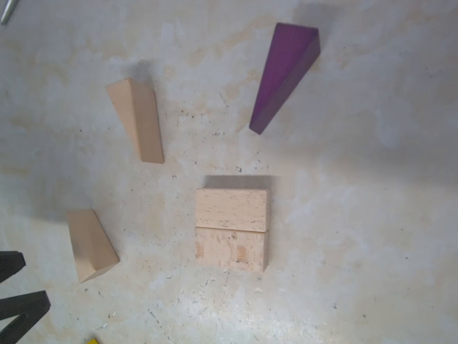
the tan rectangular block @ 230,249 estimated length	5.9cm
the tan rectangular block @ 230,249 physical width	2.8cm
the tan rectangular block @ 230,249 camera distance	19.4cm
